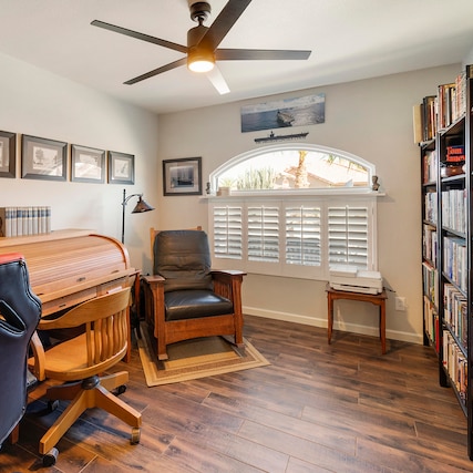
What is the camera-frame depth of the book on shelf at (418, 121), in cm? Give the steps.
Edge pixels: (416, 104), (418, 144)
Physical span parallel to the image plane ≈ 33.4 cm
Span in the image = √((418 - 416)² + (144 - 104)²) = 40 px
Focal length ≈ 310 px
Distance = focal length × physical span / span in the image = 310 × 33.4 / 40 = 258.9 cm
